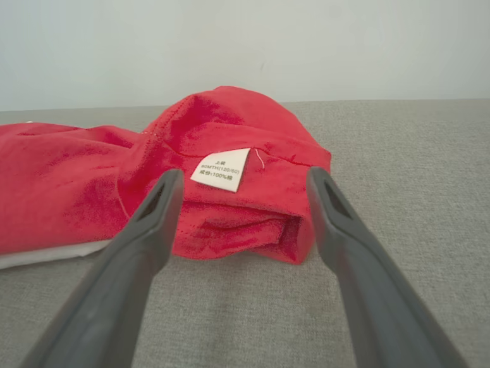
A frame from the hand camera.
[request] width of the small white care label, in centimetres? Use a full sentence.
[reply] The real-world width of the small white care label is close to 2.5 centimetres.
